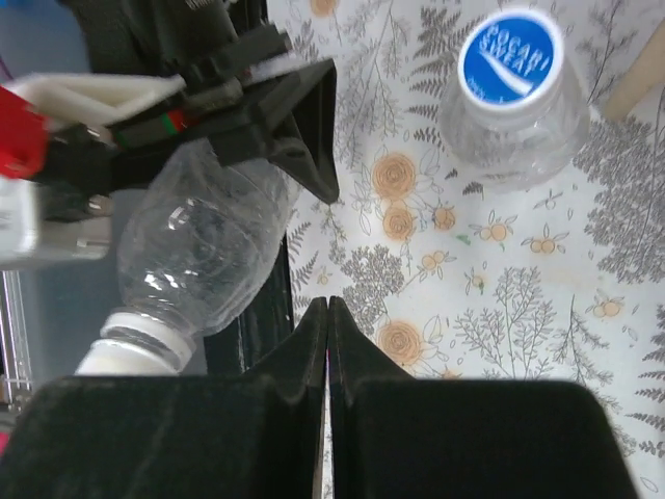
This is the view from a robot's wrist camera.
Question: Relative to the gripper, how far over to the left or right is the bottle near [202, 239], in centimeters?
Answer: left by 4.6

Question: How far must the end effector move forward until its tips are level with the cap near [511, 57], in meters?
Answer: 0.037

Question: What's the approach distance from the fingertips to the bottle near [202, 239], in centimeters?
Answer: 1.8

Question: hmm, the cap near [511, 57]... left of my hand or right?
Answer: right

